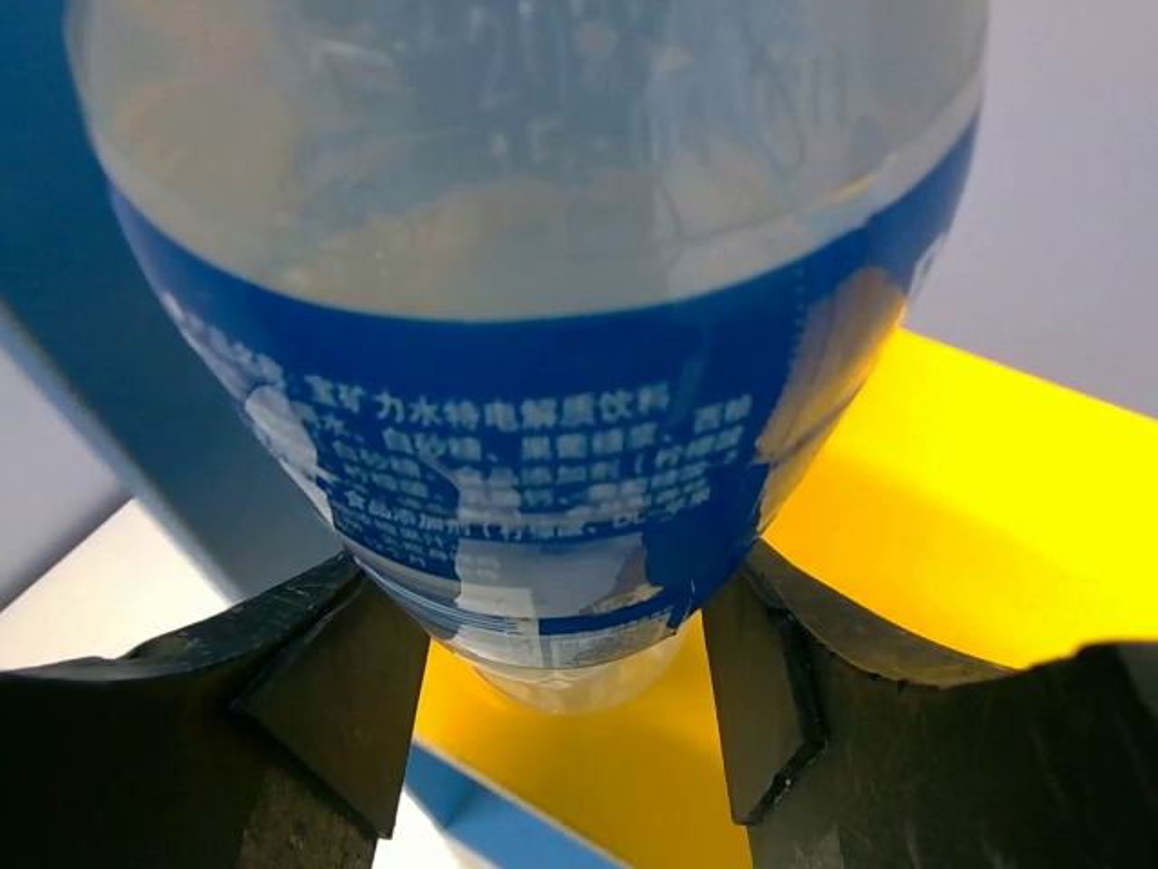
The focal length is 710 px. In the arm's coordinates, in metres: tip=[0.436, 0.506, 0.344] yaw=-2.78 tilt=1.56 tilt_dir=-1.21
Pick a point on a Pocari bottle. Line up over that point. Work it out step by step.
Pocari bottle: pixel (545, 279)
Going straight down, the gripper lands at: (570, 618)
Gap right in the image ~ 0.001 m
Gap up in the image ~ -0.040 m, after correcting for the viewing angle (in raw pixels, the point is above the landing spot)
Image right, in the arm's axes = (cos(yaw), sin(yaw)) = (cos(-2.78), sin(-2.78)) = (-0.935, -0.354)
Image up, in the arm's axes = (-sin(yaw), cos(yaw)) = (0.354, -0.935)
Move = gap right * image right + gap up * image up = 0.001 * (-0.935, -0.354) + (-0.040) * (0.354, -0.935) = (-0.015, 0.037) m
Target = tip + move = (0.436, 0.506) + (-0.015, 0.037) = (0.421, 0.543) m
Length of the move = sqrt((-0.015)**2 + 0.037**2) = 0.040 m
Already lined up (within 0.02 m)? 0.040 >= 0.02, so no
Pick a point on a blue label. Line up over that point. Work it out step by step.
Blue label: pixel (552, 484)
Going straight down, the gripper lands at: (570, 618)
Gap right in the image ~ 0.001 m
Gap up in the image ~ -0.046 m, after correcting for the viewing angle (in raw pixels, the point is above the landing spot)
Image right, in the arm's axes = (cos(yaw), sin(yaw)) = (cos(-2.78), sin(-2.78)) = (-0.935, -0.354)
Image up, in the arm's axes = (-sin(yaw), cos(yaw)) = (0.354, -0.935)
Move = gap right * image right + gap up * image up = 0.001 * (-0.935, -0.354) + (-0.046) * (0.354, -0.935) = (-0.017, 0.043) m
Target = tip + move = (0.436, 0.506) + (-0.017, 0.043) = (0.419, 0.549) m
Length of the move = sqrt((-0.017)**2 + 0.043**2) = 0.046 m
Already lined up (within 0.02 m)? 0.046 >= 0.02, so no
